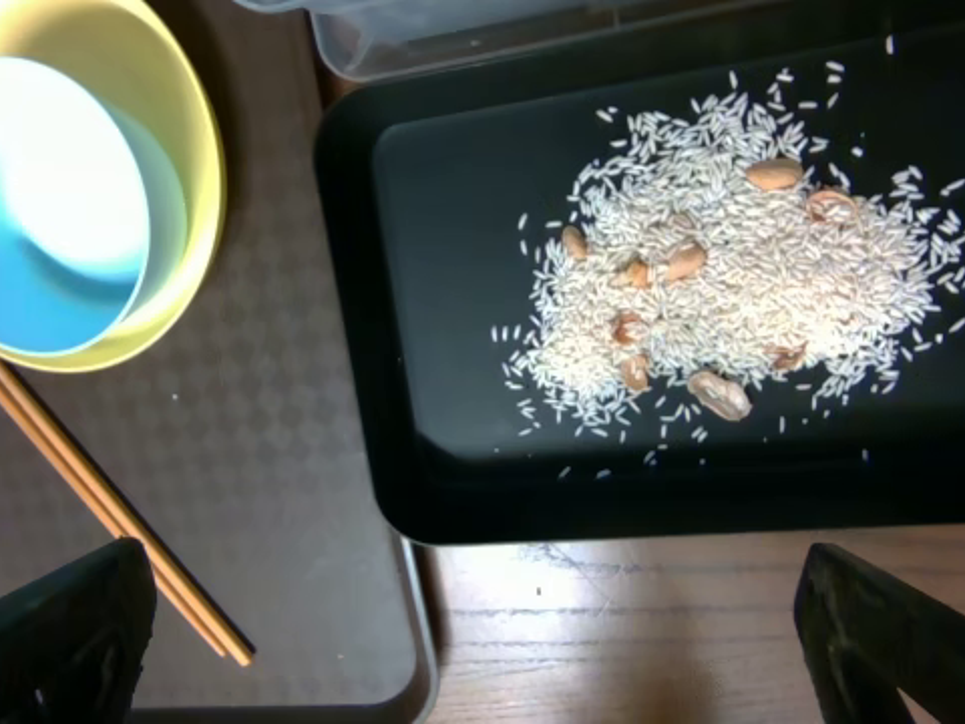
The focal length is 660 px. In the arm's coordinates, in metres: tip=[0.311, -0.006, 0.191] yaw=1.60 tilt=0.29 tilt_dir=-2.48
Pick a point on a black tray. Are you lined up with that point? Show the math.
Black tray: pixel (453, 149)
Where the gripper would land: (546, 350)
Gap right in the image ≈ -0.042 m
Gap up in the image ≈ 0.085 m
Image right, in the arm's axes = (cos(yaw), sin(yaw)) = (cos(1.60), sin(1.60)) = (-0.029, 1.000)
Image up, in the arm's axes = (-sin(yaw), cos(yaw)) = (-1.000, -0.029)
Move = gap right * image right + gap up * image up = -0.042 * (-0.029, 1.000) + 0.085 * (-1.000, -0.029) = (-0.084, -0.044) m
Goal = tip + move = (0.311, -0.006) + (-0.084, -0.044) = (0.227, -0.050) m
Length of the move = sqrt((-0.084)^2 + (-0.044)^2) = 0.095 m
Lined up (within 0.02 m)? 0.095 >= 0.02, so no
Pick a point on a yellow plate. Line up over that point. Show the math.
Yellow plate: pixel (99, 39)
Where the gripper would land: (546, 350)
Gap right in the image ≈ -0.203 m
Gap up in the image ≈ 0.135 m
Image right, in the arm's axes = (cos(yaw), sin(yaw)) = (cos(1.60), sin(1.60)) = (-0.029, 1.000)
Image up, in the arm's axes = (-sin(yaw), cos(yaw)) = (-1.000, -0.029)
Move = gap right * image right + gap up * image up = -0.203 * (-0.029, 1.000) + 0.135 * (-1.000, -0.029) = (-0.129, -0.207) m
Goal = tip + move = (0.311, -0.006) + (-0.129, -0.207) = (0.182, -0.213) m
Length of the move = sqrt((-0.129)^2 + (-0.207)^2) = 0.244 m
Lined up before moving (within 0.02 m)? 0.244 >= 0.02, so no
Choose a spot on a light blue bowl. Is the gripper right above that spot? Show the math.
Light blue bowl: pixel (19, 177)
Where the gripper would land: (546, 350)
Gap right in the image ≈ -0.257 m
Gap up in the image ≈ 0.076 m
Image right, in the arm's axes = (cos(yaw), sin(yaw)) = (cos(1.60), sin(1.60)) = (-0.029, 1.000)
Image up, in the arm's axes = (-sin(yaw), cos(yaw)) = (-1.000, -0.029)
Move = gap right * image right + gap up * image up = -0.257 * (-0.029, 1.000) + 0.076 * (-1.000, -0.029) = (-0.069, -0.259) m
Goal = tip + move = (0.311, -0.006) + (-0.069, -0.259) = (0.242, -0.265) m
Length of the move = sqrt((-0.069)^2 + (-0.259)^2) = 0.268 m
Lined up (within 0.02 m)? 0.268 >= 0.02, so no
